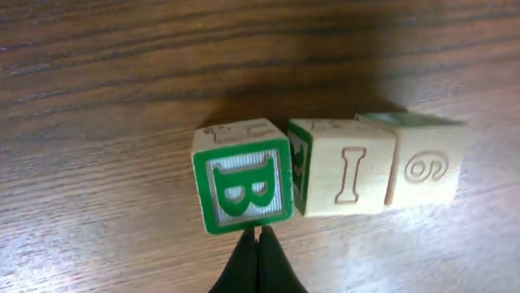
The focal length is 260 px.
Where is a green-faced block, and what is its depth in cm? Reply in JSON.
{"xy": [240, 153], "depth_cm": 8.0}
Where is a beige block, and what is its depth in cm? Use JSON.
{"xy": [431, 146], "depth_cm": 9.2}
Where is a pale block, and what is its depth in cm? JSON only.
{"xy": [342, 150], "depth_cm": 8.6}
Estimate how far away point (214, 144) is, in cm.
8.2
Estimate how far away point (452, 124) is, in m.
0.09
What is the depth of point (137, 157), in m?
0.10
